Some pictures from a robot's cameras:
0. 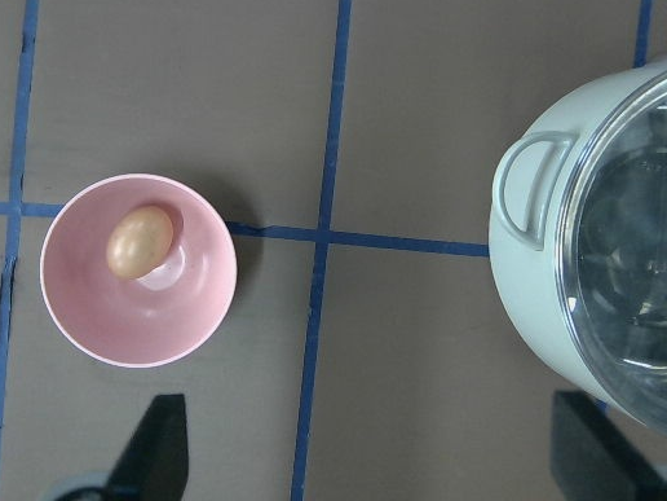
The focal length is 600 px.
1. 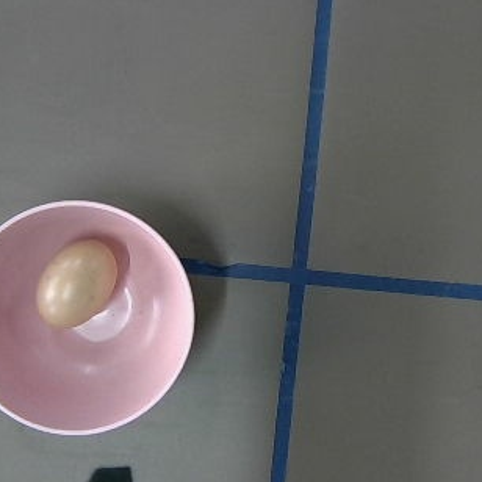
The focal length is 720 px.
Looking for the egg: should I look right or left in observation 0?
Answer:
left
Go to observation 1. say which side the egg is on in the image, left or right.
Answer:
left
